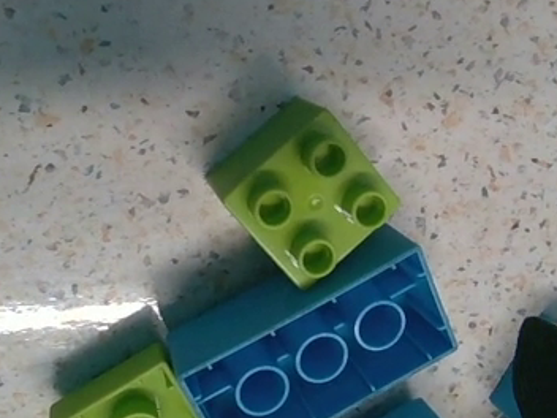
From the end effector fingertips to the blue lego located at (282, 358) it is 58 millimeters.
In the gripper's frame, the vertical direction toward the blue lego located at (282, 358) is down.
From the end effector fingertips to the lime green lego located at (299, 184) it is 54 millimeters.
